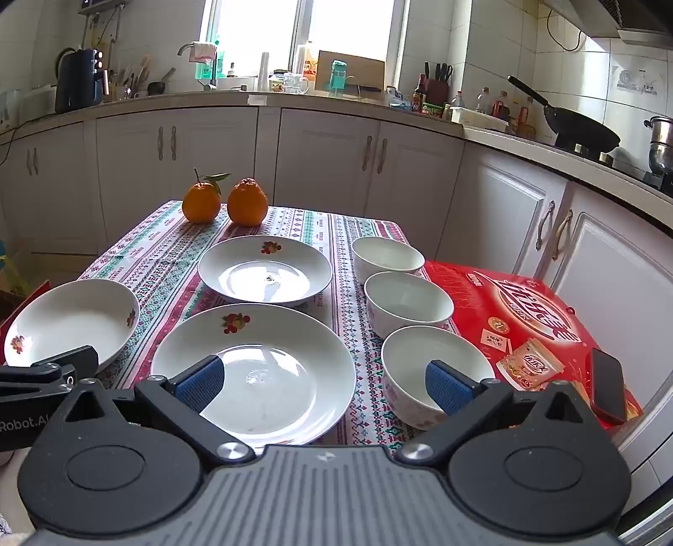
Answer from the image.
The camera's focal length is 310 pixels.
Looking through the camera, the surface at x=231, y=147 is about 1084 mm away.
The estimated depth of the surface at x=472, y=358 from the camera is 280 mm.
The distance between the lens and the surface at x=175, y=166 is 1098 mm.
